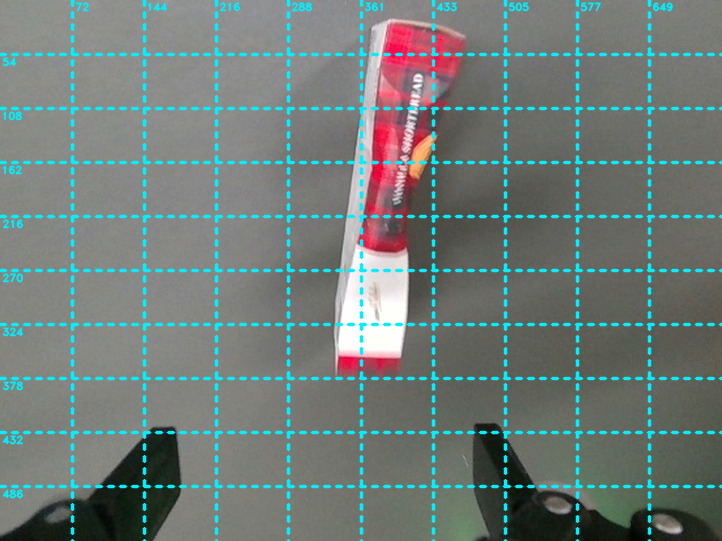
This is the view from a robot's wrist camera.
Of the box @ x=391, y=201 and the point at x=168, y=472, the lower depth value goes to the point at x=168, y=472.
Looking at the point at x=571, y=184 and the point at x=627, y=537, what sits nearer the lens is the point at x=627, y=537.
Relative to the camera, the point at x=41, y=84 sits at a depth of 0.33 m.
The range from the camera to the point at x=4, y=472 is 0.45 m.
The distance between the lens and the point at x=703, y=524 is 0.09 m.
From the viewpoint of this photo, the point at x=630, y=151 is 0.39 m away.
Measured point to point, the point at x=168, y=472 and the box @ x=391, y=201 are 0.18 m apart.
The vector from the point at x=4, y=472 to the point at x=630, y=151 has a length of 0.59 m.
